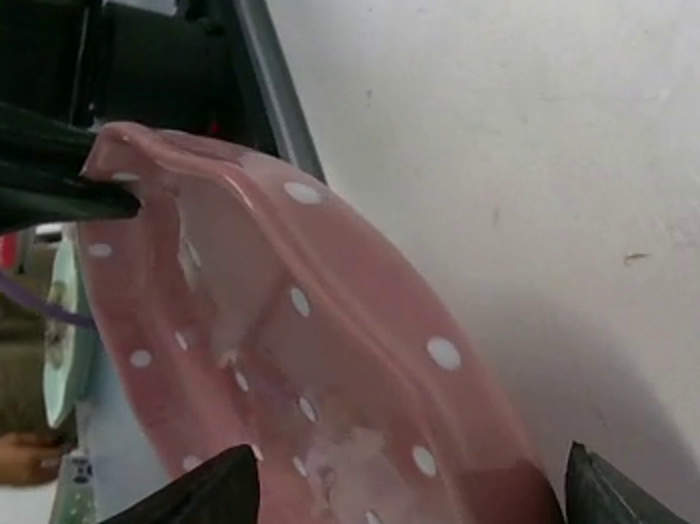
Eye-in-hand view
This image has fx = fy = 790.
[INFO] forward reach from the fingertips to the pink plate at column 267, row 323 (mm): 44
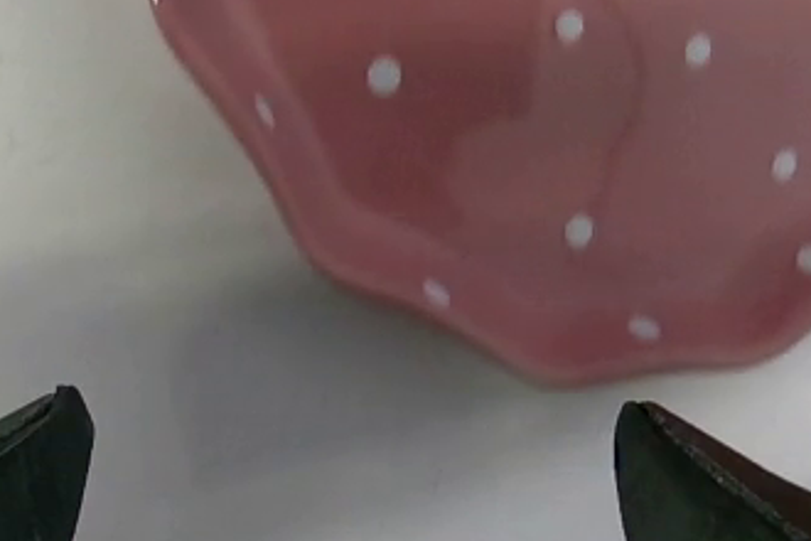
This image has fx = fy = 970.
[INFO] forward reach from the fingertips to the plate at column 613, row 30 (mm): 79
